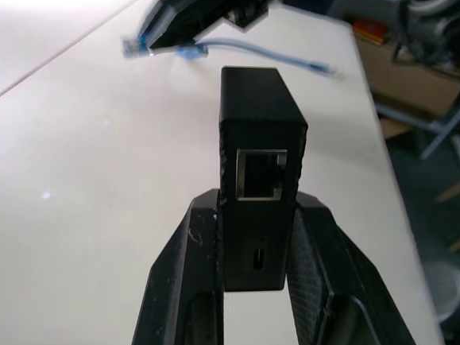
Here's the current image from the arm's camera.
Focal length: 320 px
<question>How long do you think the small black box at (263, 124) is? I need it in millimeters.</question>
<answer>72 mm.</answer>
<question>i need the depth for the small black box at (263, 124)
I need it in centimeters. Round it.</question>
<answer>Somewhere near 8 cm.</answer>
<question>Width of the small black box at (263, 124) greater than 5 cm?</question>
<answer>No.</answer>
